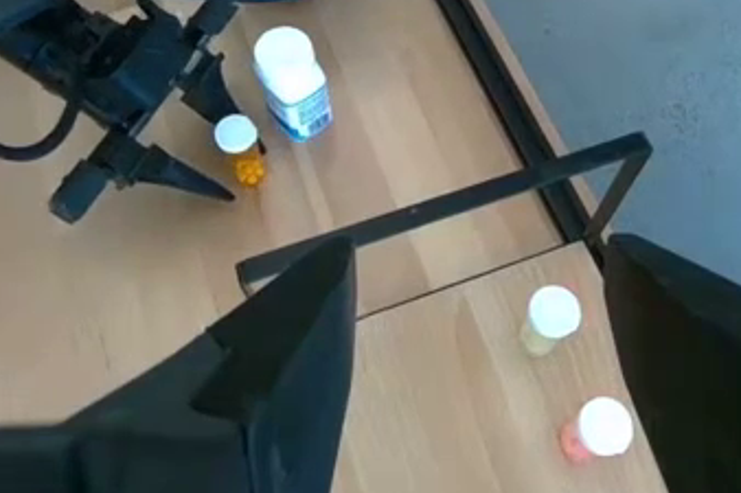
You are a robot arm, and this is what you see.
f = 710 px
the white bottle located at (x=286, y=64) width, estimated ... 0.041 m
